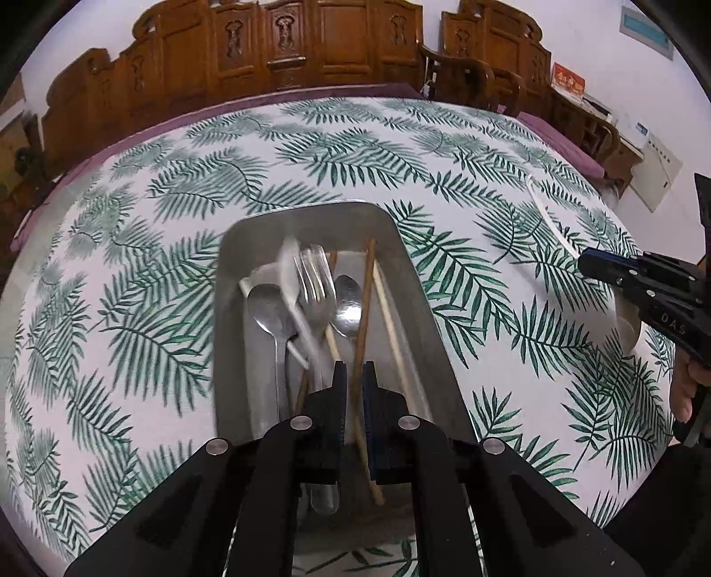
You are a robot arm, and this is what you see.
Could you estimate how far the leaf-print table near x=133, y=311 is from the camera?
198 millimeters.

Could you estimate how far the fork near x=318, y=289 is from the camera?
191 millimeters.

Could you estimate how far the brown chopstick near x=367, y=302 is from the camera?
200 millimeters.

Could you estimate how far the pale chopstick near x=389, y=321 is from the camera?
201 millimeters.

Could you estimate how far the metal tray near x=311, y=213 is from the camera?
195 millimeters.

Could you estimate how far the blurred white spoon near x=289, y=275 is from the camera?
191 millimeters.

